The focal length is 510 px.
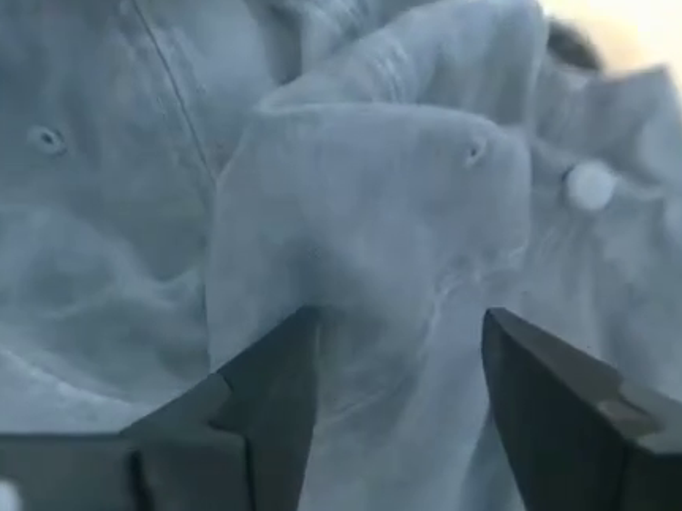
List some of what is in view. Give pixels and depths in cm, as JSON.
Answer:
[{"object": "cap", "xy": [589, 185], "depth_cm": 16.2}]

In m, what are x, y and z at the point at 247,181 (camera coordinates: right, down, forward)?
(-0.020, -0.016, 0.109)

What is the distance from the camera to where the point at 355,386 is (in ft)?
0.395

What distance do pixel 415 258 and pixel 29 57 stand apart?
0.335 ft

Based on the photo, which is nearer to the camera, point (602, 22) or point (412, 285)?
point (412, 285)

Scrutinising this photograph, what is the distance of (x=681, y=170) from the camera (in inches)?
6.75

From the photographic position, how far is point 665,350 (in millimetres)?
153

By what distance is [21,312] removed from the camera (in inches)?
4.90

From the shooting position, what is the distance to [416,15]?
0.127m

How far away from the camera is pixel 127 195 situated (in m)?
0.129

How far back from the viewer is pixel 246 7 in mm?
141

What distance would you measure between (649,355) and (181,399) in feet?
0.476

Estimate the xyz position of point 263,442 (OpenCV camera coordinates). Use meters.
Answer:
(-0.009, 0.023, 0.062)

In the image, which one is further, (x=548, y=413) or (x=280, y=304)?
(x=280, y=304)

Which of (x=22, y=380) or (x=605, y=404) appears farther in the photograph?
(x=22, y=380)

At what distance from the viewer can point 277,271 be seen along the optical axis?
0.111 m

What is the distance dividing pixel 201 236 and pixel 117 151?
0.096ft
